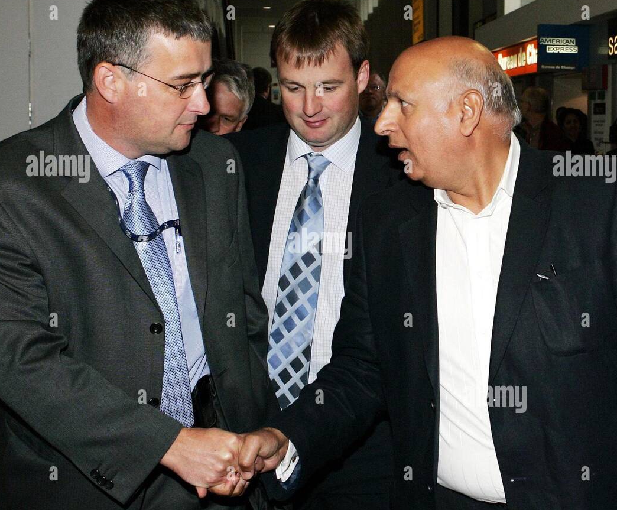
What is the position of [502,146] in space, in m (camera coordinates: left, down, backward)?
(-0.54, -0.30, -2.23)

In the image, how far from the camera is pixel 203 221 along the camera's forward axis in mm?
2416

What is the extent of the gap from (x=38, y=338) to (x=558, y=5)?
47.0ft

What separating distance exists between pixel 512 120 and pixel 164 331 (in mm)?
1131

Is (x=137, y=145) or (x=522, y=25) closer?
(x=137, y=145)

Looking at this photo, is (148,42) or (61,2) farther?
(61,2)

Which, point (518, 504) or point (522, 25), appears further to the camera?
point (522, 25)

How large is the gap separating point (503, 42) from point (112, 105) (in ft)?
54.5

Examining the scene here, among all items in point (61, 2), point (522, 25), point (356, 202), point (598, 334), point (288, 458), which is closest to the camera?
point (598, 334)

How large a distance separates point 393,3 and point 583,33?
1819cm

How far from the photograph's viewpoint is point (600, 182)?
2.08 meters

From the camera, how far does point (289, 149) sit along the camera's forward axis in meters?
3.15

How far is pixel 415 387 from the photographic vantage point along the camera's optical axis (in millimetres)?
2248

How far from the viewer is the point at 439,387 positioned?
2181 millimetres

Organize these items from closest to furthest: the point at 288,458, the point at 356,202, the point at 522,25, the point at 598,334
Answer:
the point at 598,334
the point at 288,458
the point at 356,202
the point at 522,25

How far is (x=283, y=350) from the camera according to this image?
9.49 feet

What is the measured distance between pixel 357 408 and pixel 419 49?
3.61ft

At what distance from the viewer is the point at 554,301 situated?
2050mm

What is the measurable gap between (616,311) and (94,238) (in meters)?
1.36

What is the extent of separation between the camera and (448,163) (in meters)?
2.19

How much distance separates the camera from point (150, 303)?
2.18m

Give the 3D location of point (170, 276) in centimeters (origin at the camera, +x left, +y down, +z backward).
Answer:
(39, 6, -229)

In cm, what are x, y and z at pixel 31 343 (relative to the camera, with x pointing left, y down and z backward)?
(70, 22, -206)
